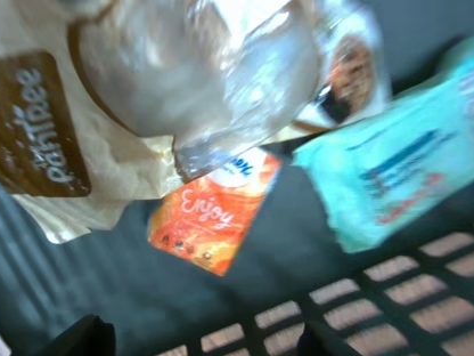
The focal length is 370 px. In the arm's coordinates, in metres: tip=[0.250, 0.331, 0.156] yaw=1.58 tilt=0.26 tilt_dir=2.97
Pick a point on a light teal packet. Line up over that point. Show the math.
Light teal packet: pixel (390, 164)
Spot straight below the gripper: (191, 226)
Gap right in the image ≈ 0.108 m
Gap up in the image ≈ 0.035 m
Image right, in the arm's axes = (cos(yaw), sin(yaw)) = (cos(1.58), sin(1.58)) = (-0.009, 1.000)
Image up, in the arm's axes = (-sin(yaw), cos(yaw)) = (-1.000, -0.009)
Move = gap right * image right + gap up * image up = 0.108 * (-0.009, 1.000) + 0.035 * (-1.000, -0.009) = (-0.036, 0.108) m
Target = tip + move = (0.250, 0.331) + (-0.036, 0.108) = (0.214, 0.439) m
Length of the move = sqrt((-0.036)^2 + 0.108^2) = 0.114 m
Already lined up (within 0.02 m)? 0.114 >= 0.02, so no
